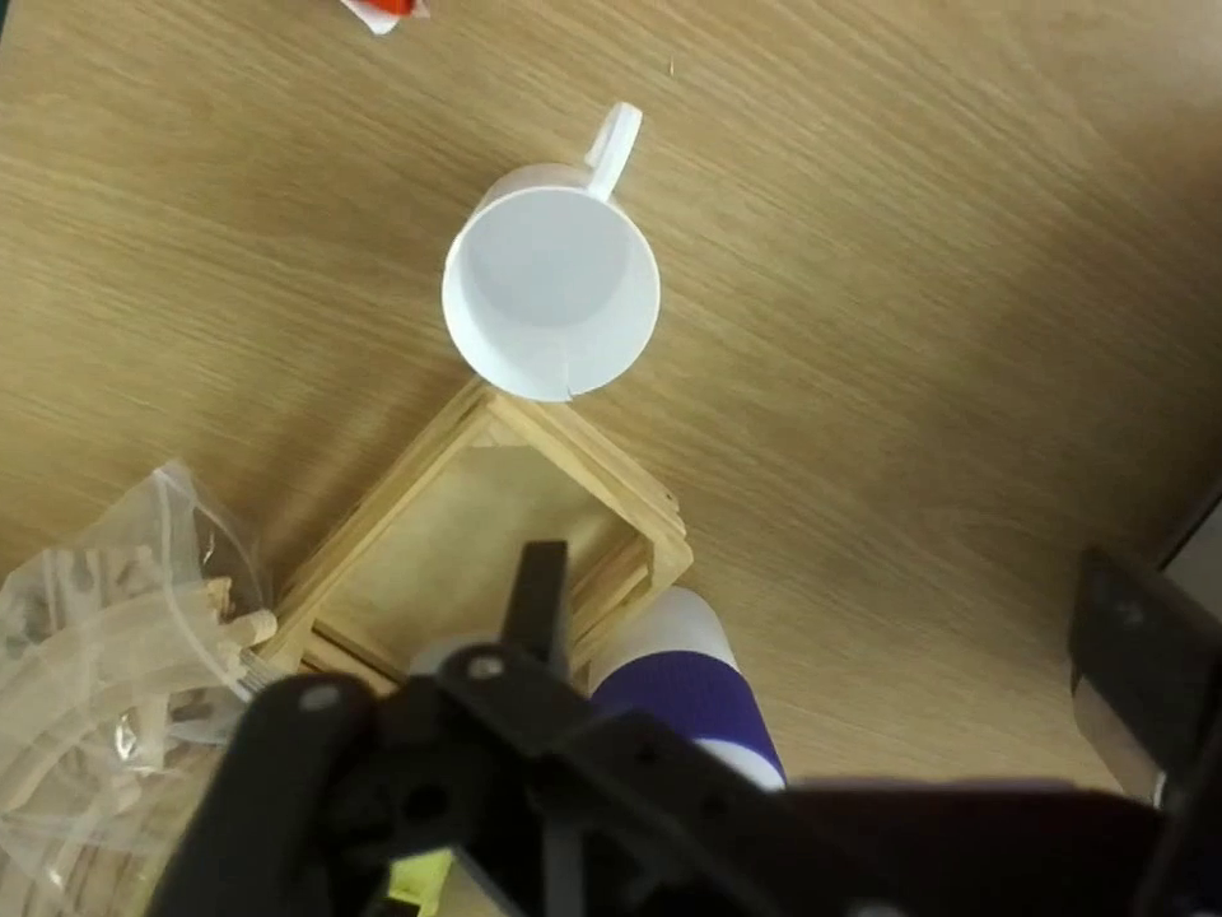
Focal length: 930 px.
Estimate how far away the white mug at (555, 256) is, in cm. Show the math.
Real size ~ 6.7 cm
Edges: (445, 269), (650, 245)
Size in the image = sqrt((650 - 445)**2 + (269 - 245)**2) = 206 px
Depth = focal length * real size / size in the image = 930 * 6.7 / 206 = 30.2 cm
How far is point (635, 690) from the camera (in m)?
0.388
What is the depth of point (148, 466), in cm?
41.0
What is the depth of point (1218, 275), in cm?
41.4
